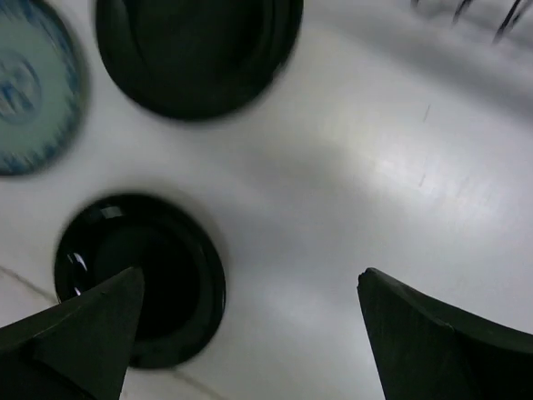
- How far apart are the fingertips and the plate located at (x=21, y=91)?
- 28.4cm.
